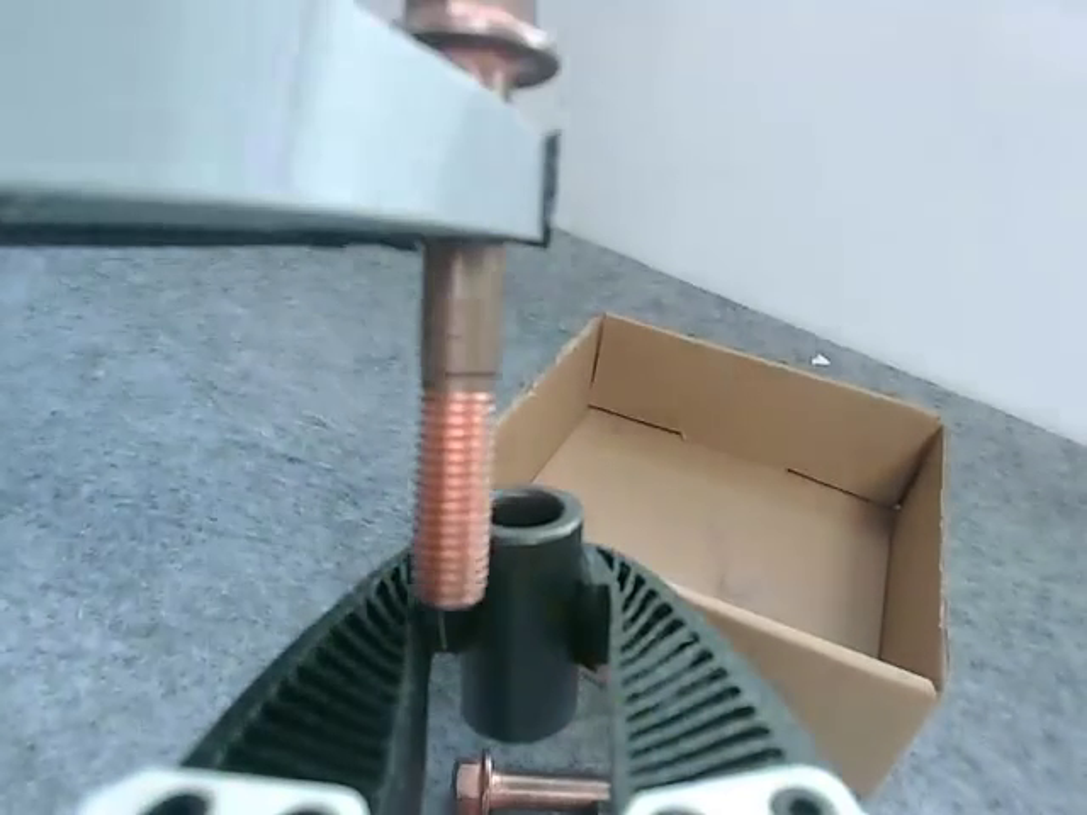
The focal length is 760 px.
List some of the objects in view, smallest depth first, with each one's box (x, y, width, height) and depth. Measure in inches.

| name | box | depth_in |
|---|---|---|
| light gray metal part | [0, 0, 545, 241] | 2.0 |
| copper bolt | [404, 0, 153, 611] | 3.6 |
| cardboard box | [496, 316, 450, 479] | 13.2 |

